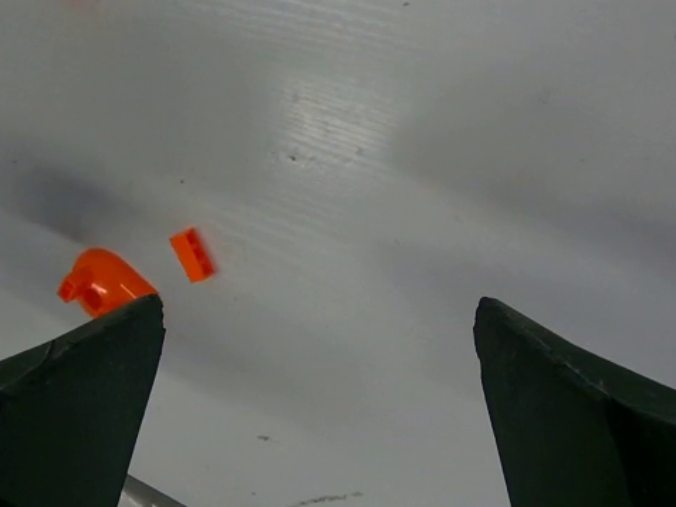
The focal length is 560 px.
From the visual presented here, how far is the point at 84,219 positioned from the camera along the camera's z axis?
0.284m

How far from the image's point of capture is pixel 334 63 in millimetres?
201

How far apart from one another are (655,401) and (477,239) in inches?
5.16

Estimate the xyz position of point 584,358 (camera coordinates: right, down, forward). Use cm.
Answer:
(4.4, 1.9, 9.9)

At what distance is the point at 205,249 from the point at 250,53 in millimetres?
94

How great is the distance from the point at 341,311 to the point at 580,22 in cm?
14.3

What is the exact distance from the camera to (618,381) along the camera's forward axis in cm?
8.9

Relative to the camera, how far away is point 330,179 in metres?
0.221

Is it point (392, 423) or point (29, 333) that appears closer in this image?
point (392, 423)

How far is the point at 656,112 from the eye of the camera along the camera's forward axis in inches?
6.67

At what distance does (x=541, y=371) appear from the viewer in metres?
0.100

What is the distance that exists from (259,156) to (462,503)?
185 mm

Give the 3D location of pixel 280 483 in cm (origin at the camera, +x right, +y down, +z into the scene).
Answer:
(-3.2, 12.6, 30.9)

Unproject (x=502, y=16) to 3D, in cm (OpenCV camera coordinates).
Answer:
(5.2, -7.5, 17.4)

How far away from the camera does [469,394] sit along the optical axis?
0.238 meters

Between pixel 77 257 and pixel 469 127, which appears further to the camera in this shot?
pixel 77 257

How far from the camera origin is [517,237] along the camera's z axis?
0.663 ft

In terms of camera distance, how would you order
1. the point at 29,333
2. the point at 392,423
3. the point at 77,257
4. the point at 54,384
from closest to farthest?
the point at 54,384 < the point at 392,423 < the point at 77,257 < the point at 29,333

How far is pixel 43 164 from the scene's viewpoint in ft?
0.915

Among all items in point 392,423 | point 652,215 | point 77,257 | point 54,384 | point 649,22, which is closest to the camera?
point 54,384

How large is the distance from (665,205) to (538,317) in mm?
60

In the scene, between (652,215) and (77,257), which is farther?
(77,257)

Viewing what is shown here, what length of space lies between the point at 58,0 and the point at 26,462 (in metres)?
0.218
